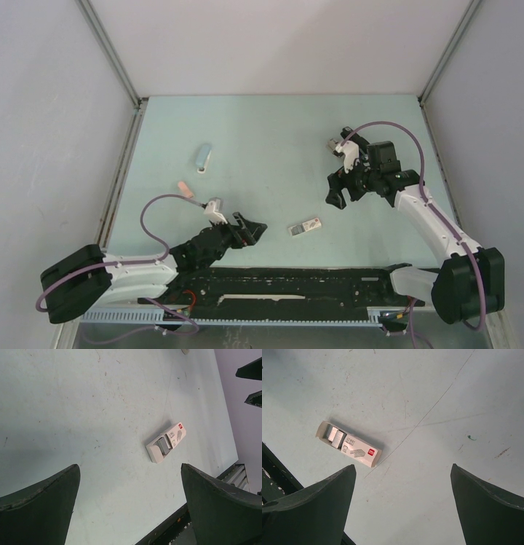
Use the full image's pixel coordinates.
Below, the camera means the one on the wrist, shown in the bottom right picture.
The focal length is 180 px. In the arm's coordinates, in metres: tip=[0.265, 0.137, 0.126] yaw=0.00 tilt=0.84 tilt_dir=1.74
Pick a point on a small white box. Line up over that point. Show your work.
Small white box: pixel (351, 445)
Where the gripper would land: (418, 454)
Gap right in the picture ≈ -0.094 m
Gap up in the picture ≈ 0.014 m
Picture right, in the arm's axes = (cos(yaw), sin(yaw)) = (cos(0.00), sin(0.00)) = (1.000, 0.000)
Picture up, in the arm's axes = (-sin(yaw), cos(yaw)) = (0.000, 1.000)
Move = gap right × picture right + gap up × picture up = -0.094 × (1.000, 0.000) + 0.014 × (0.000, 1.000) = (-0.094, 0.014) m
Target = tip + move = (0.265, 0.137) + (-0.094, 0.014) = (0.171, 0.151) m
Length of the move = √((-0.094)² + 0.014²) = 0.095 m
Lined up already (within 0.02 m)? 0.095 ≥ 0.02, so no
